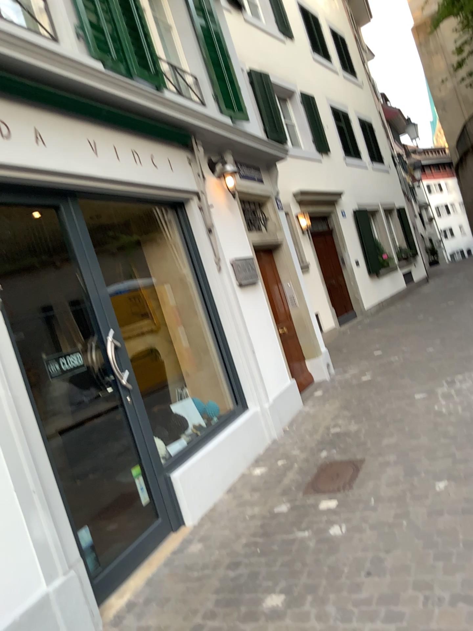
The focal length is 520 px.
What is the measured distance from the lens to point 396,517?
9.36 ft

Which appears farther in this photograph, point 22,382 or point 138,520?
point 138,520

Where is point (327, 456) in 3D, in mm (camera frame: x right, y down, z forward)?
(698, 1100, 4059)

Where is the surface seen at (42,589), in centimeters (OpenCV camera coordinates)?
(-89, 126, 240)

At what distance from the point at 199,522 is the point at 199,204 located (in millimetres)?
2724

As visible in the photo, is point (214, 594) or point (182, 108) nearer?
point (214, 594)

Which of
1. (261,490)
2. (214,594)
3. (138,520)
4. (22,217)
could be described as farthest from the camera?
(22,217)

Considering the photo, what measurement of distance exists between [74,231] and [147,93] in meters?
1.40

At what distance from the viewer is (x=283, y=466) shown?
4.14 metres

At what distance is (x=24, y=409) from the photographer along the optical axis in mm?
2574

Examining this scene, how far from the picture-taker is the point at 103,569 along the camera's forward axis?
2932 mm

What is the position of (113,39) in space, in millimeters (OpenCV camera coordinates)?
(-1002, -2214, 4238)

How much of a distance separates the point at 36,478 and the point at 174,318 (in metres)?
2.55

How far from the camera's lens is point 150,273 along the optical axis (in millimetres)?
4973

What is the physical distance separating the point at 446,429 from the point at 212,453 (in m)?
1.75

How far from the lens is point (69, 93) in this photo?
3354 mm

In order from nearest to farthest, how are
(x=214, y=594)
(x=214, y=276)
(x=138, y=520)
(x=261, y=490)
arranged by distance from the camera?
1. (x=214, y=594)
2. (x=138, y=520)
3. (x=261, y=490)
4. (x=214, y=276)

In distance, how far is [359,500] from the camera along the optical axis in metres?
3.18

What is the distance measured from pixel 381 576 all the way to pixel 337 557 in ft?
1.00

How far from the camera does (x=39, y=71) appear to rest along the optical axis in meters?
3.04

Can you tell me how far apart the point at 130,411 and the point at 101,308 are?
2.35 ft

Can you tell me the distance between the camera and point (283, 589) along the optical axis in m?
2.50
